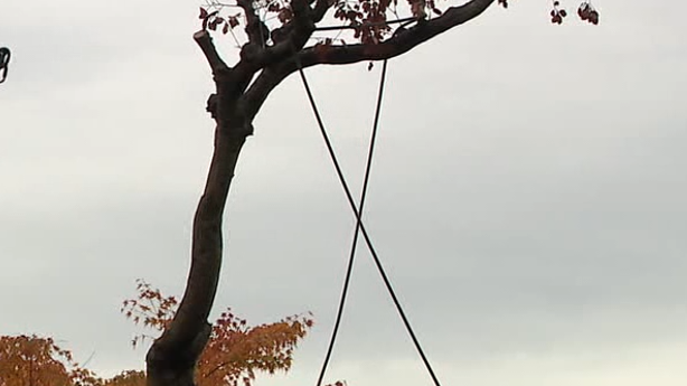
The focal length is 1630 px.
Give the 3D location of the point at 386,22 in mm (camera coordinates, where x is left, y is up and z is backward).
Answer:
(-336, 1342, -13003)

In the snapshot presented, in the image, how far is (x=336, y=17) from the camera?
12932 mm

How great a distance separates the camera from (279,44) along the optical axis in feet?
42.0

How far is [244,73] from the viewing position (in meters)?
12.7

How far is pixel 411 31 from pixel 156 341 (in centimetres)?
320

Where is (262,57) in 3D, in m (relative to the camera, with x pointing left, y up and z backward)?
(0.63, 1.06, -12.76)

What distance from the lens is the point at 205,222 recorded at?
41.4ft

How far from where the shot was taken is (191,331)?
12552 millimetres

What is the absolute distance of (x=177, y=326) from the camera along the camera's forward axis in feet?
41.2

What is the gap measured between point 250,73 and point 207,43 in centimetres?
46

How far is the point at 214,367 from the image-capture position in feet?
52.5

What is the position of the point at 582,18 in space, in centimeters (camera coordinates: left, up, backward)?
(-198, 145, -1383)

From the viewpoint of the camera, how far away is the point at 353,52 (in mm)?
13021

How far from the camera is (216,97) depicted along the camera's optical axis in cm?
1290
